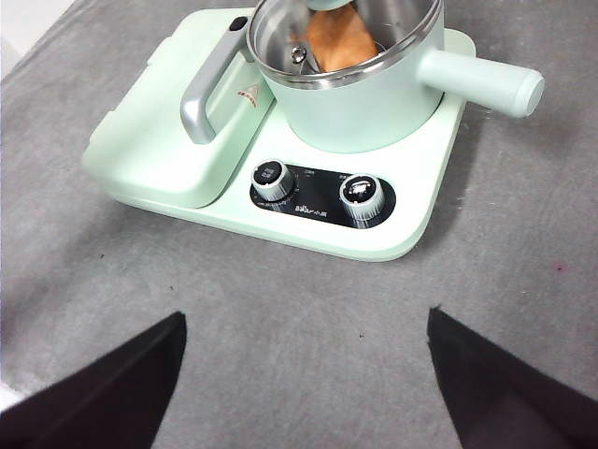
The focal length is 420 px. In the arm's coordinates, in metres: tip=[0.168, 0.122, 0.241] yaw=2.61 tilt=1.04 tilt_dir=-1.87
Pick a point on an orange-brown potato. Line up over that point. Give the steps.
Orange-brown potato: at (341, 42)
Going straight down, the gripper lands at: (419, 444)
Gap right in the image ≈ 0.000 m
Gap up in the image ≈ 0.259 m
Image right, in the arm's axes = (cos(yaw), sin(yaw)) = (cos(2.61), sin(2.61)) = (-0.862, 0.507)
Image up, in the arm's axes = (-sin(yaw), cos(yaw)) = (-0.507, -0.862)
Move = gap right × image right + gap up × image up = 0.000 × (-0.862, 0.507) + 0.259 × (-0.507, -0.862) = (-0.131, -0.223) m
Target = tip + move = (0.168, 0.122) + (-0.131, -0.223) = (0.037, -0.101) m
Length of the move = √((-0.131)² + (-0.223)²) = 0.259 m
Lined up before the move (within 0.02 m)? 0.259 ≥ 0.02, so no
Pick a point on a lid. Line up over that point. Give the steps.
Lid: at (397, 23)
Going straight down, the gripper lands at: (419, 444)
Gap right in the image ≈ 0.044 m, ignoring height (the point only appears left of the landing spot because of the viewpoint)
Gap up in the image ≈ 0.314 m
Image right, in the arm's axes = (cos(yaw), sin(yaw)) = (cos(2.61), sin(2.61)) = (-0.862, 0.507)
Image up, in the arm's axes = (-sin(yaw), cos(yaw)) = (-0.507, -0.862)
Move = gap right × image right + gap up × image up = 0.044 × (-0.862, 0.507) + 0.314 × (-0.507, -0.862) = (-0.197, -0.248) m
Target = tip + move = (0.168, 0.122) + (-0.197, -0.248) = (-0.029, -0.126) m
Length of the move = √((-0.197)² + (-0.248)²) = 0.317 m
Lined up before the move (within 0.02 m)? 0.317 ≥ 0.02, so no
